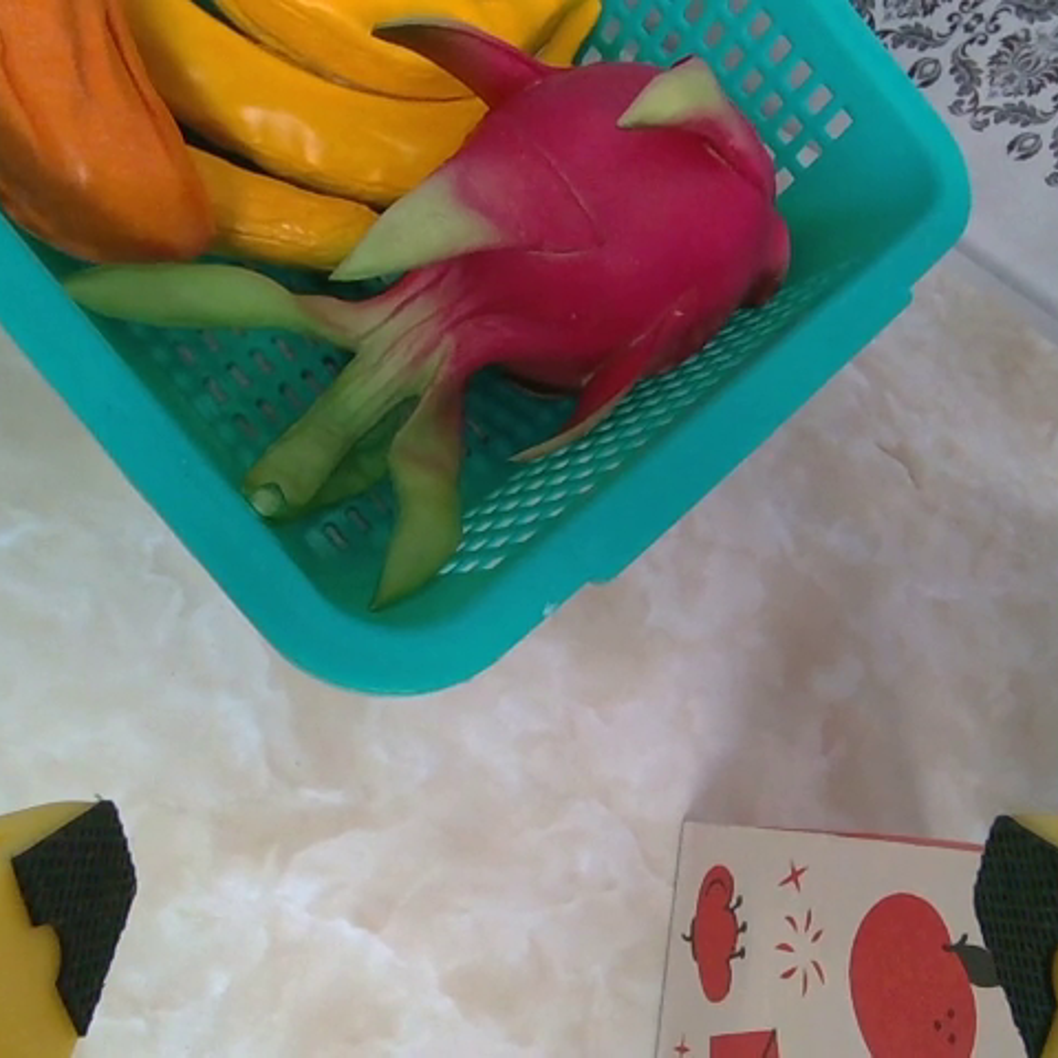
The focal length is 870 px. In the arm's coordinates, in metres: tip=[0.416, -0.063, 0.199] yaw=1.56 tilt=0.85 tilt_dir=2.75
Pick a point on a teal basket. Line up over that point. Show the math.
Teal basket: at (225, 391)
Going straight down, the gripper lands at: (311, 828)
Error right in the image: about -0.039 m
Error up in the image: about 0.134 m
Image right, in the arm's axes = (cos(yaw), sin(yaw)) = (cos(1.56), sin(1.56)) = (0.011, 1.000)
Image up, in the arm's axes = (-sin(yaw), cos(yaw)) = (-1.000, 0.011)
Move = error right * image right + error up * image up = -0.039 * (0.011, 1.000) + 0.134 * (-1.000, 0.011) = (-0.134, -0.038) m
New position = tip + move = (0.416, -0.063) + (-0.134, -0.038) = (0.282, -0.101) m
Distance to move = sqrt((-0.134)^2 + (-0.038)^2) = 0.139 m
Lined up already (within 0.02 m)? 0.139 >= 0.02, so no
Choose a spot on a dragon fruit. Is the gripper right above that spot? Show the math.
Dragon fruit: at (594, 232)
Going straight down, the gripper lands at: (311, 828)
Error right in the image: about 0.046 m
Error up in the image: about 0.152 m
Image right, in the arm's axes = (cos(yaw), sin(yaw)) = (cos(1.56), sin(1.56)) = (0.011, 1.000)
Image up, in the arm's axes = (-sin(yaw), cos(yaw)) = (-1.000, 0.011)
Move = error right * image right + error up * image up = 0.046 * (0.011, 1.000) + 0.152 * (-1.000, 0.011) = (-0.151, 0.048) m
New position = tip + move = (0.416, -0.063) + (-0.151, 0.048) = (0.265, -0.015) m
Distance to move = sqrt((-0.151)^2 + 0.048^2) = 0.158 m
Lined up (within 0.02 m)? 0.158 >= 0.02, so no
